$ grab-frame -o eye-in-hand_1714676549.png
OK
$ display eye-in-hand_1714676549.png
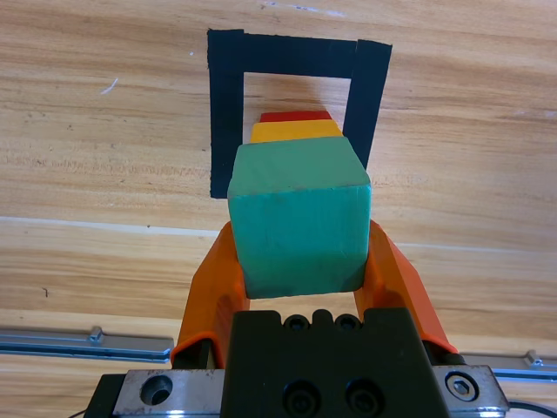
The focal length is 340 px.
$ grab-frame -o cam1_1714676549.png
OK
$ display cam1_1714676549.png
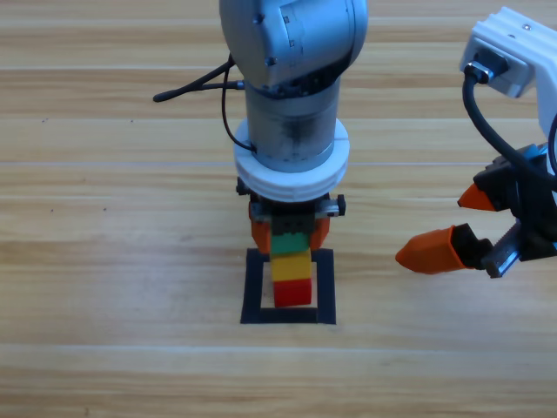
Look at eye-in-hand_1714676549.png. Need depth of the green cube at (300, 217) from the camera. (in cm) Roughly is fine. About 10 centimeters.
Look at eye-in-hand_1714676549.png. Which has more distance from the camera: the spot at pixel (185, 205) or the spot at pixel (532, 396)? The spot at pixel (532, 396).
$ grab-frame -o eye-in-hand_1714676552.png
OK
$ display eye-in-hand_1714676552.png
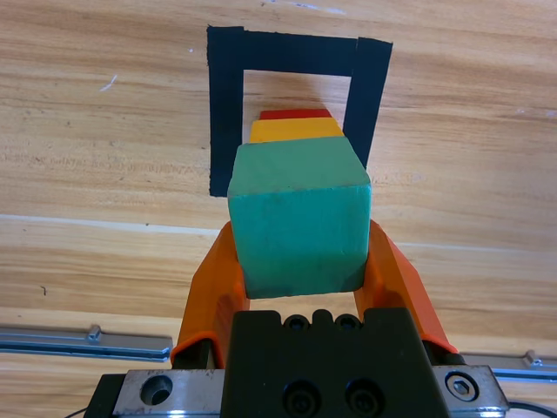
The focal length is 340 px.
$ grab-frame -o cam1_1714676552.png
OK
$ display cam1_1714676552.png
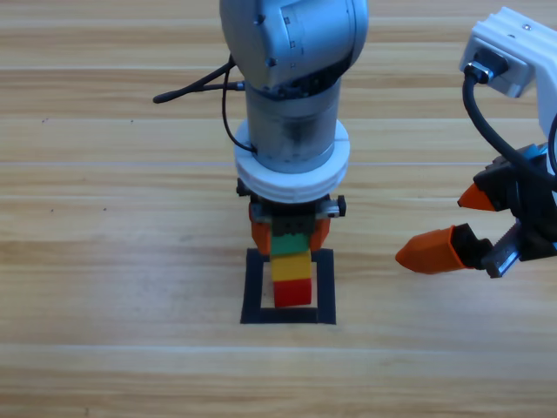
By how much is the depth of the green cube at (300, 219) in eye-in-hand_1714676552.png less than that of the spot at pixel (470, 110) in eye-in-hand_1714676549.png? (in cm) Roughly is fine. 11 centimeters.
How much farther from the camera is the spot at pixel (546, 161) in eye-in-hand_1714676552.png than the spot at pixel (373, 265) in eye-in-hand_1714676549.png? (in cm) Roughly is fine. 11 centimeters.
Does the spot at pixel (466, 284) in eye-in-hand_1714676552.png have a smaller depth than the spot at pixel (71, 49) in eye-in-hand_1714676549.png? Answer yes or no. No.
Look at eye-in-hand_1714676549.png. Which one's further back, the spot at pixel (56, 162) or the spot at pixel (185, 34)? The spot at pixel (56, 162).
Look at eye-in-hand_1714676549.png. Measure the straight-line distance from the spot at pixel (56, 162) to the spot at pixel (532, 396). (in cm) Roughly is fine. About 47 centimeters.
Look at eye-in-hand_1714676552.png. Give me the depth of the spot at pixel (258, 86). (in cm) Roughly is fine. About 20 centimeters.
